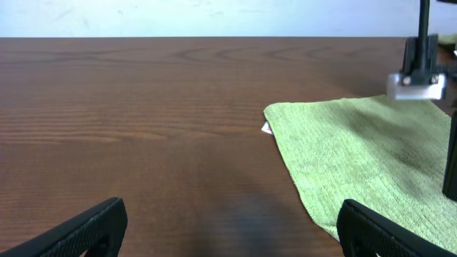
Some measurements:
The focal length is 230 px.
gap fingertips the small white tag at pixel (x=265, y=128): 25.4 centimeters
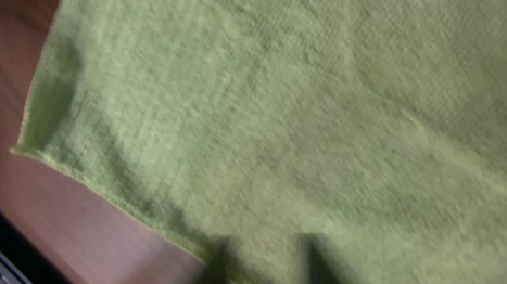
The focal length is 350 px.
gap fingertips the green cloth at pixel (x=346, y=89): 10.8 centimeters
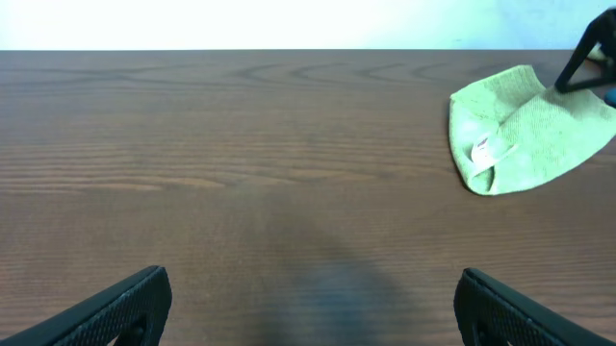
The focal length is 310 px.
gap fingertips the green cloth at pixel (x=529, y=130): 39.1 centimeters
